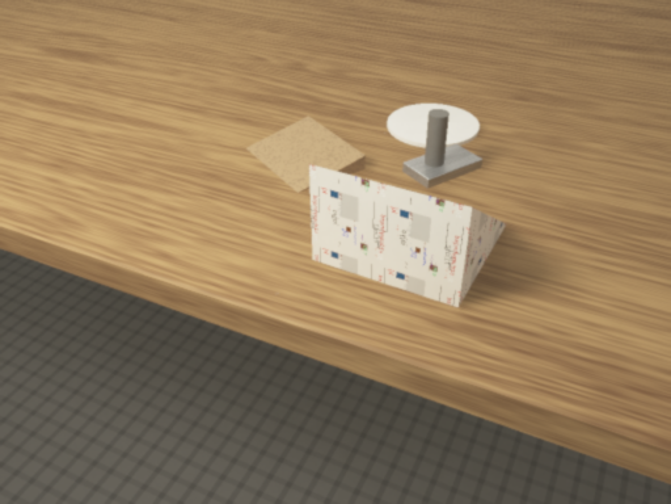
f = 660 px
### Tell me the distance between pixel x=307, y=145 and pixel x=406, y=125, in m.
~0.11 m

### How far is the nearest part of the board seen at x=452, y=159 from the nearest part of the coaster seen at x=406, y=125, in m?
~0.01 m

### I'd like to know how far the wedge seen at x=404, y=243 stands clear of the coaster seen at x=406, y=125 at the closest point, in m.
~0.09 m

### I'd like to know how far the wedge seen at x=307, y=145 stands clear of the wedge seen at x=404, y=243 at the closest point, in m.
~0.03 m

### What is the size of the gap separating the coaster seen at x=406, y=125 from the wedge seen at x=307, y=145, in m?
~0.06 m

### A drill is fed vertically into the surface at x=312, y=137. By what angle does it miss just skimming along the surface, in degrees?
~79°

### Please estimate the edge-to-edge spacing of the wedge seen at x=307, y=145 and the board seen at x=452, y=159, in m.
~0.03 m

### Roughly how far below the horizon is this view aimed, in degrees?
~37°

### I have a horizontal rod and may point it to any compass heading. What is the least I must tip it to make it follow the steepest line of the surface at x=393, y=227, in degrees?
~90°

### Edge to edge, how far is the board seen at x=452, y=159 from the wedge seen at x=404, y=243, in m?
~0.02 m

